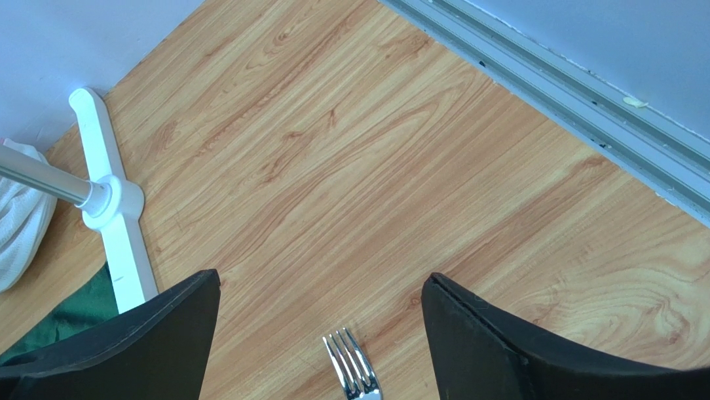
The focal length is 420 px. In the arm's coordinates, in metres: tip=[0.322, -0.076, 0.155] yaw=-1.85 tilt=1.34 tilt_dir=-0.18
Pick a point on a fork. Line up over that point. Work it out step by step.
Fork: at (361, 389)
Where the gripper would land: (413, 347)
Offset right in the picture ≈ -0.035 m
Offset up in the picture ≈ -0.024 m
Picture right, in the arm's axes = (cos(yaw), sin(yaw)) = (cos(-1.85), sin(-1.85)) = (-0.276, -0.961)
Picture up, in the arm's axes = (-sin(yaw), cos(yaw)) = (0.961, -0.276)
Move = offset right · picture right + offset up · picture up = -0.035 · (-0.276, -0.961) + (-0.024) · (0.961, -0.276) = (-0.013, 0.040) m
Goal = tip + move = (0.322, -0.076) + (-0.013, 0.040) = (0.309, -0.036) m
Length of the move = √((-0.013)² + 0.040²) = 0.042 m
Lined up already (within 0.02 m)? 0.042 ≥ 0.02, so no
